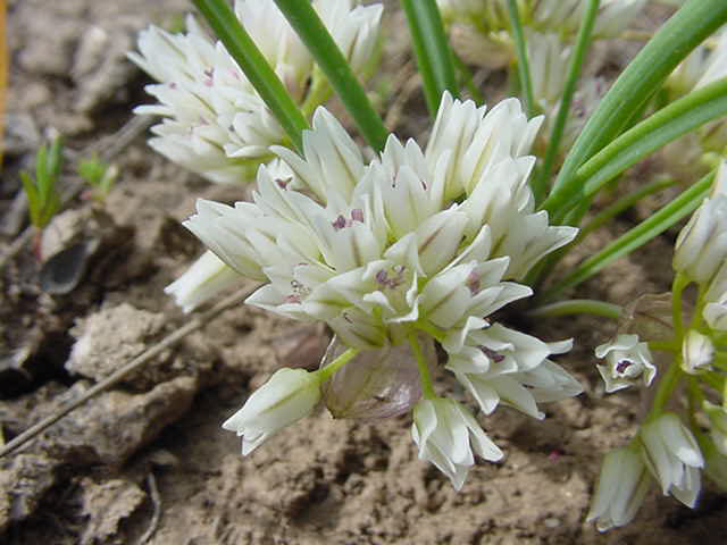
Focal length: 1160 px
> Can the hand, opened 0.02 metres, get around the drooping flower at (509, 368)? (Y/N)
Y
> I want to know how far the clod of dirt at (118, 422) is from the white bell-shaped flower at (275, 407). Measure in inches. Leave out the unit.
1.4
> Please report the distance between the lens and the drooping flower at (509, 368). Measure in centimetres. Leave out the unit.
11.8
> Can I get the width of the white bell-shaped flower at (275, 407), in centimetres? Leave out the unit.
0.5
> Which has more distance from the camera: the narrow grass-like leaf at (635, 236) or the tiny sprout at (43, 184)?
tiny sprout
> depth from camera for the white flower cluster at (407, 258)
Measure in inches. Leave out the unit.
4.7
